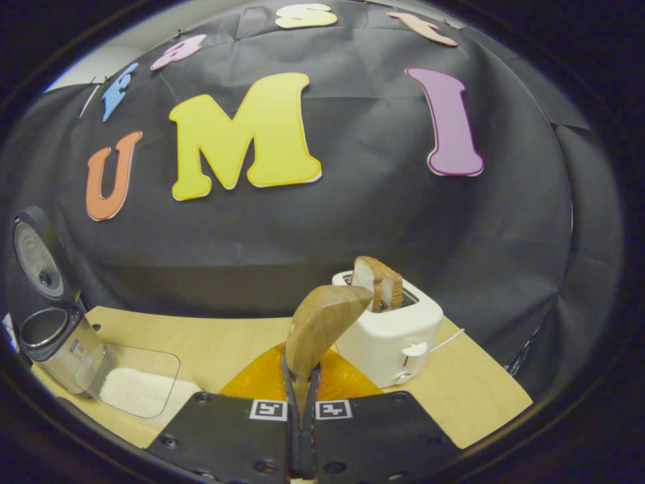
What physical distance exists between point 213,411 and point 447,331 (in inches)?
18.25

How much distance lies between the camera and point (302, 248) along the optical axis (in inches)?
17.57

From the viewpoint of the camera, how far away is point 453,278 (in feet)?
1.52

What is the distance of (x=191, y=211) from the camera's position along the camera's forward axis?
43.8 cm

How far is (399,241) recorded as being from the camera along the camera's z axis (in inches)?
17.48

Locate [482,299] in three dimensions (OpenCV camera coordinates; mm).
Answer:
(434, 155, 459)

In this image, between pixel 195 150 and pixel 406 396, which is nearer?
pixel 406 396

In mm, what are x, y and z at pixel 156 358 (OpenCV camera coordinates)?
(-345, 272, 301)

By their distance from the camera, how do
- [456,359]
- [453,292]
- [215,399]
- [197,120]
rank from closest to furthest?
1. [215,399]
2. [456,359]
3. [197,120]
4. [453,292]

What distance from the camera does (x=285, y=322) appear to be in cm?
46.5

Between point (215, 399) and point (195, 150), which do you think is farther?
point (195, 150)

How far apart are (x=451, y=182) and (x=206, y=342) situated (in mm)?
644

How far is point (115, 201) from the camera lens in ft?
1.38

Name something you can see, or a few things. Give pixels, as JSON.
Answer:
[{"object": "wooden spoon", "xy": [320, 325]}]

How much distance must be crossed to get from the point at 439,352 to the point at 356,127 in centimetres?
50.2

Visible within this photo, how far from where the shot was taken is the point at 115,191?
41.5cm

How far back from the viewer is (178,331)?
0.41 m

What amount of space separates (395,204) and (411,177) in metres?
0.07
